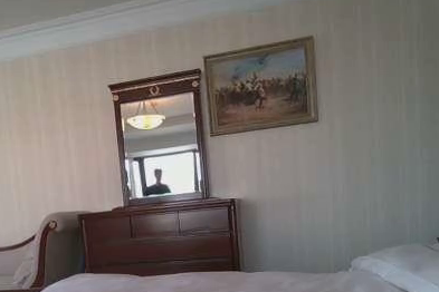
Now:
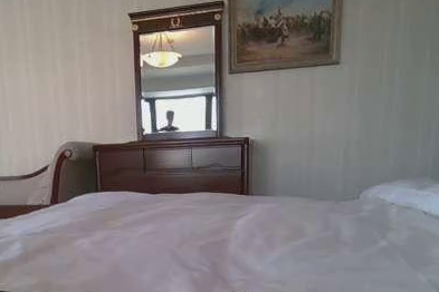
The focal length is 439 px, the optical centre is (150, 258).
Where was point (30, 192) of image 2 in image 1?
[18, 263]
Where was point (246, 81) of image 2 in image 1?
[228, 143]
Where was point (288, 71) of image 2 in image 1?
[269, 131]
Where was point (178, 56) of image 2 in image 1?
[161, 118]
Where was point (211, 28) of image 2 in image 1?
[190, 94]
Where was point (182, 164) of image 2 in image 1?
[170, 228]
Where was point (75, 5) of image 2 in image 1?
[56, 79]
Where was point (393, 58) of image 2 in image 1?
[371, 114]
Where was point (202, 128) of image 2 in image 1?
[190, 187]
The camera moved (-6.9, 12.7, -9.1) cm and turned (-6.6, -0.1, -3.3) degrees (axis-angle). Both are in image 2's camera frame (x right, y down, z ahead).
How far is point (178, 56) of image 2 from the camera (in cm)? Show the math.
Match in image 1: (161, 118)
Lens distortion: small
Without the rotation = (161, 118) rotated by (6.6, 0.1, 3.3) degrees = (172, 61)
Disparity in x = 172 - 178 = -6 px, too small to triangulate
Depth ~ 344.3 cm
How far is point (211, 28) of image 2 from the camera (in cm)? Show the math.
Match in image 1: (190, 94)
Lens distortion: small
Without the rotation = (190, 94) rotated by (6.6, 0.1, 3.3) degrees = (204, 36)
Disparity in y = 36 - 28 = 8 px, too small to triangulate
Depth ~ 332.7 cm
